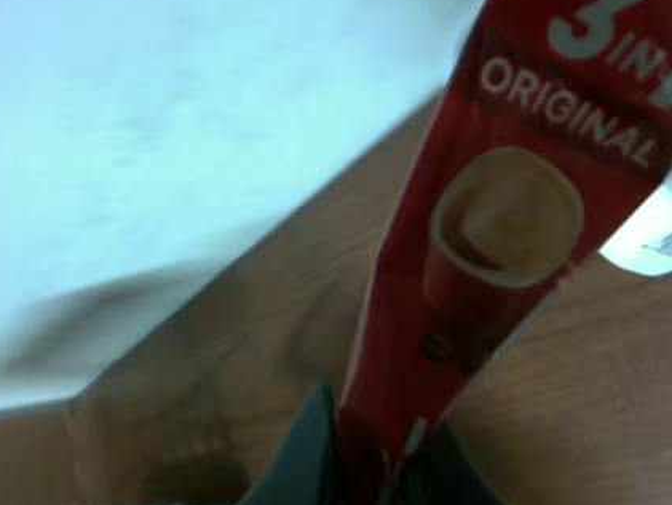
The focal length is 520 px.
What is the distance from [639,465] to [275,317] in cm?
27.4

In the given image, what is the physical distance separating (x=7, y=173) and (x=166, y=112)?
0.09 meters

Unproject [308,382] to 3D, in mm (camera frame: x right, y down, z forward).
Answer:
(-20, 97, 394)

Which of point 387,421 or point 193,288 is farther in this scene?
point 193,288

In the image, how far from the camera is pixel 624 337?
0.770 feet

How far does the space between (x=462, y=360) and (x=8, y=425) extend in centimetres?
81.7

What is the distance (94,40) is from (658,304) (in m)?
0.27

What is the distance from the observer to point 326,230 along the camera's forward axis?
1.262 ft

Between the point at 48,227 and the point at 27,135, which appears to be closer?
the point at 27,135

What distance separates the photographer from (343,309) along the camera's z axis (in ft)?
1.21

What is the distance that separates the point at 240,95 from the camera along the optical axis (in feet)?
0.87

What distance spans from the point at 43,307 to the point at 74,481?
0.42 metres

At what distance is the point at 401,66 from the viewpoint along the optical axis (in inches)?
11.01

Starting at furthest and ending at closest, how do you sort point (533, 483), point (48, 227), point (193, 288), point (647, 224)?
point (193, 288), point (48, 227), point (533, 483), point (647, 224)

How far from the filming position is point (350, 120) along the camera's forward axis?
1.039 ft

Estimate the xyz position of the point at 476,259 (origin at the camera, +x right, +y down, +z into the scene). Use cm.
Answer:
(1.6, 0.1, 6.0)

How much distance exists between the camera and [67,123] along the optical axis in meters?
0.25

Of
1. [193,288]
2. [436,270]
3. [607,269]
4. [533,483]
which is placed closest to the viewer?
[436,270]

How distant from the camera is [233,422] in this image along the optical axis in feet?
1.52

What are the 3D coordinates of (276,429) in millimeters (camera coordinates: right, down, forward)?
(-46, 141, 421)

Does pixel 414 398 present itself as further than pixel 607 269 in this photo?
No

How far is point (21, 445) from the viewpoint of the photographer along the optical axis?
715mm

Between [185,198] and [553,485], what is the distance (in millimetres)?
273
